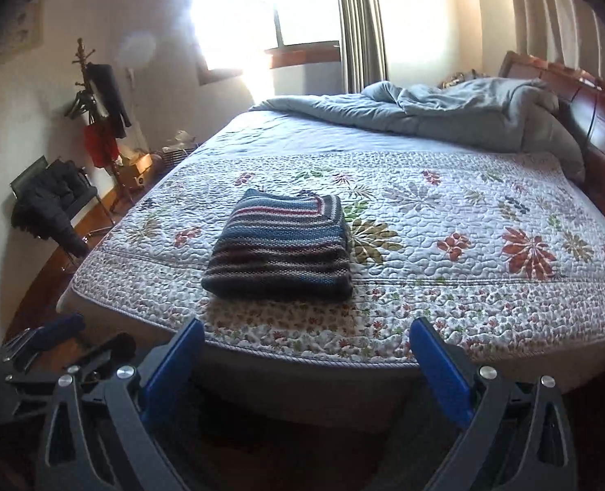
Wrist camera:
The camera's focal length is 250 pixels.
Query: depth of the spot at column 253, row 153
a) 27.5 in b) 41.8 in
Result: b
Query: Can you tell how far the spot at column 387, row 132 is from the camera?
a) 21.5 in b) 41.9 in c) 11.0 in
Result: b
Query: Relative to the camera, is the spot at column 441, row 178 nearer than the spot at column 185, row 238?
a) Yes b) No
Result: b
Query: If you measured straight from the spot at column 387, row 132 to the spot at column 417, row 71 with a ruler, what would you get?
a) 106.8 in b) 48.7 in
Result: b
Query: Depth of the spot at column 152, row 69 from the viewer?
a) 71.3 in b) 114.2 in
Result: a
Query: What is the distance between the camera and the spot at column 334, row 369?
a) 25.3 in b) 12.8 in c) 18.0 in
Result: b
